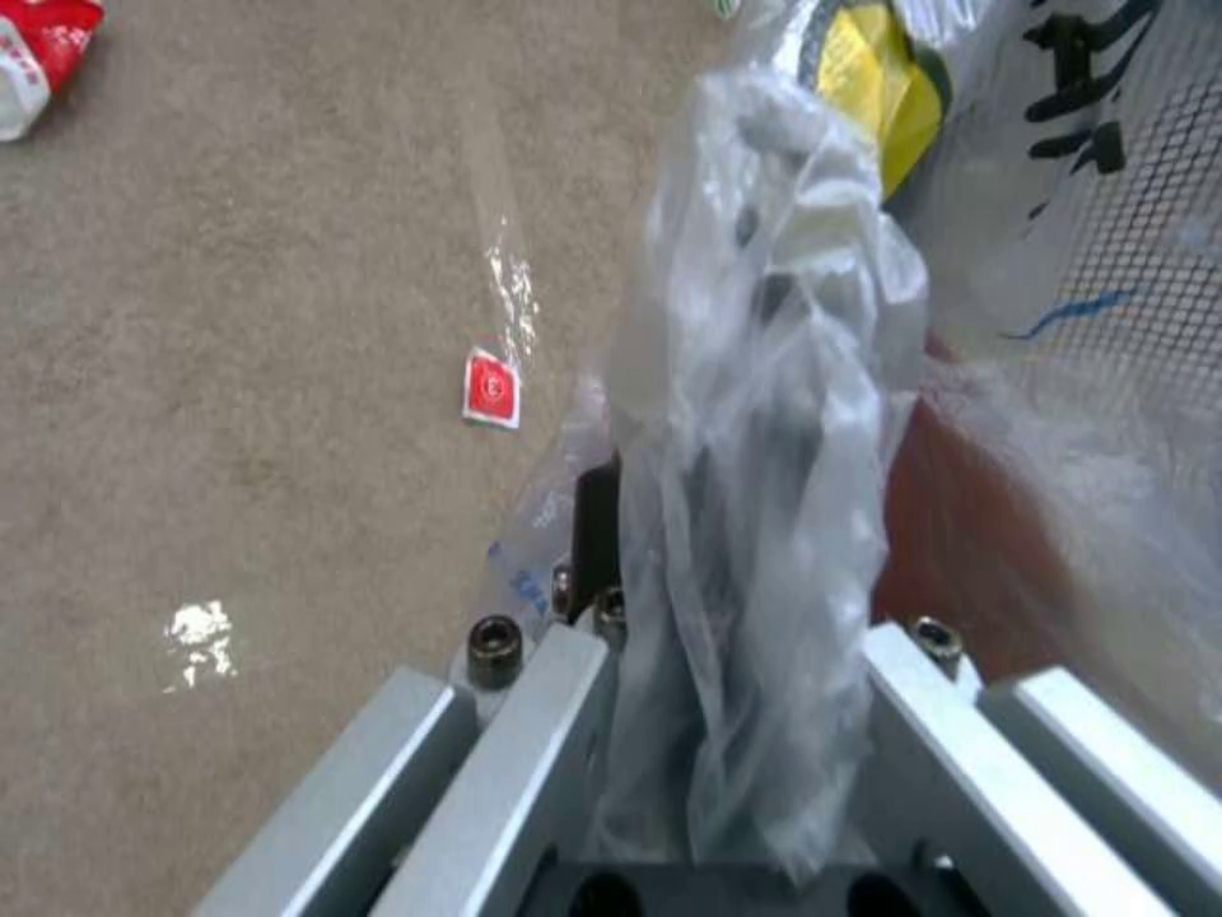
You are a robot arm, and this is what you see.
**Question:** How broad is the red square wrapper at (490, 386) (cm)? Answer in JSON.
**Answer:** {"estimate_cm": 4.6}

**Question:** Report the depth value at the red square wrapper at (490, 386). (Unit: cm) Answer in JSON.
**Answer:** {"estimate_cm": 52.5}

